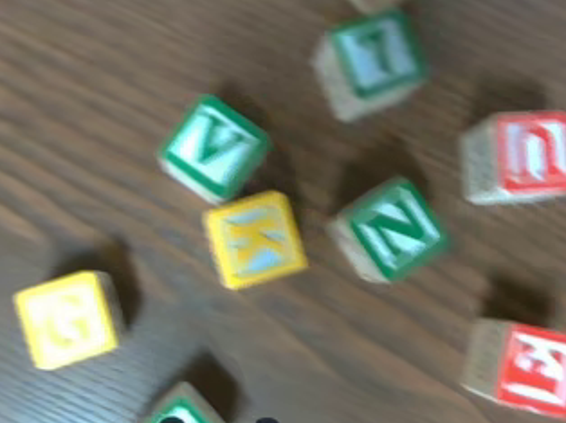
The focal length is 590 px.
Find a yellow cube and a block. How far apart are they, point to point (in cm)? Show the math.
Yellow cube: at (258, 254), depth ~ 21.7 cm
Block: at (211, 155), depth ~ 21.9 cm
Offset in the image plane ~ 4.1 cm
Depth offset = 21.9 - 21.7 = 0.2 cm
Distance = sqrt(offset in the image plane**2 + depth offset**2) = sqrt(4.1**2 + 0.2**2) = 4.1 cm
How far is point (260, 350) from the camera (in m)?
0.245
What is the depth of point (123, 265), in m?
0.247
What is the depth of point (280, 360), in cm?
24.5
